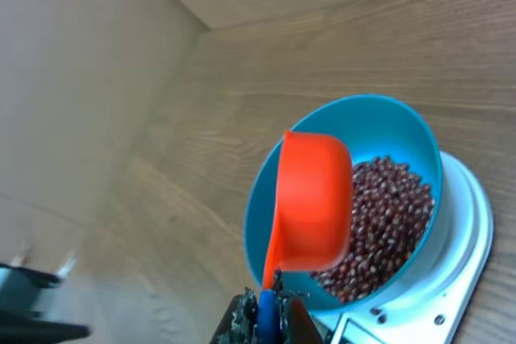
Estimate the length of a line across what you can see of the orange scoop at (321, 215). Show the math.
True span ≈ 3.0 cm
Opposite edges: (275, 209), (350, 219)
Apparent span = √((350 − 275)² + (219 − 209)²) = 76 px
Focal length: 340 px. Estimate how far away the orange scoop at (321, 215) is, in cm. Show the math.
Distance = focal length × true span ÷ apparent span = 340 × 3.0 ÷ 76 = 13.4 cm
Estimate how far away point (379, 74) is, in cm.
41.3
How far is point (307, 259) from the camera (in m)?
0.14
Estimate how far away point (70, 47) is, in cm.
76.1
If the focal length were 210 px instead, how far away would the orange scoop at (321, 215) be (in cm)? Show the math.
Distance = focal length × true span ÷ apparent span = 210 × 3.0 ÷ 76 = 8.3 cm
